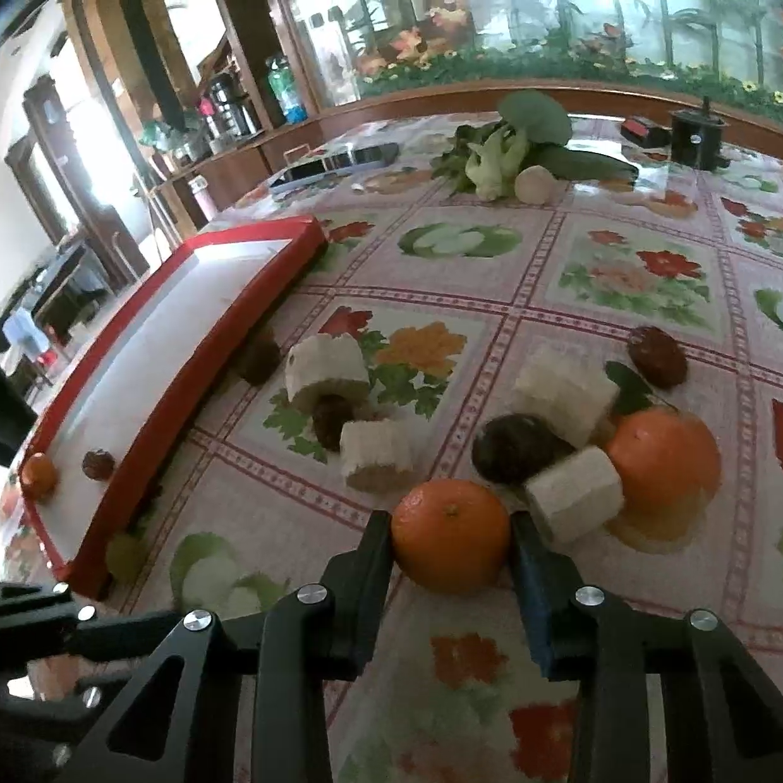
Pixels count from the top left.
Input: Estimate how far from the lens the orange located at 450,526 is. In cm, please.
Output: Roughly 10 centimeters from the viewpoint.
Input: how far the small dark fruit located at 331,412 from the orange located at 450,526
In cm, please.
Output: Best guess: 7 centimeters.
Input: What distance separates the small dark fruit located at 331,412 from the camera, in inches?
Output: Looks like 6 inches.
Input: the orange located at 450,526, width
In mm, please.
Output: I'd put it at 34 millimeters.
